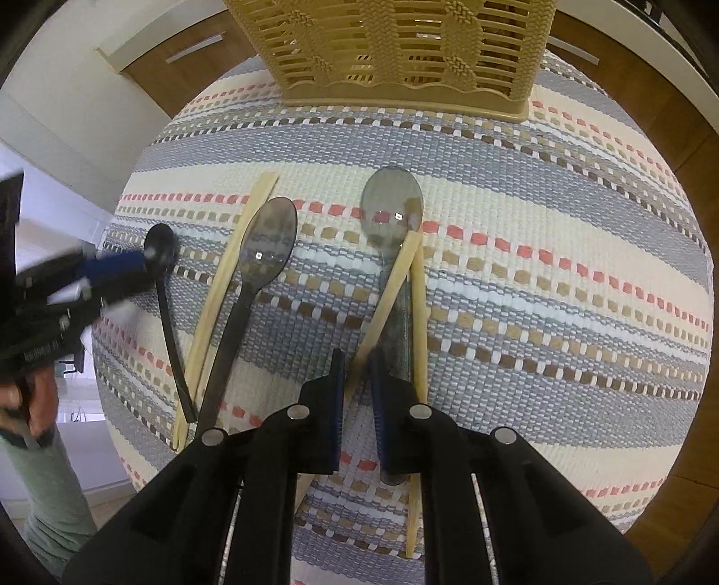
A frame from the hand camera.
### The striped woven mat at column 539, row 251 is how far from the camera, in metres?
0.123 metres.

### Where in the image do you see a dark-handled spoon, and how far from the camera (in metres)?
column 263, row 257, 0.143 metres

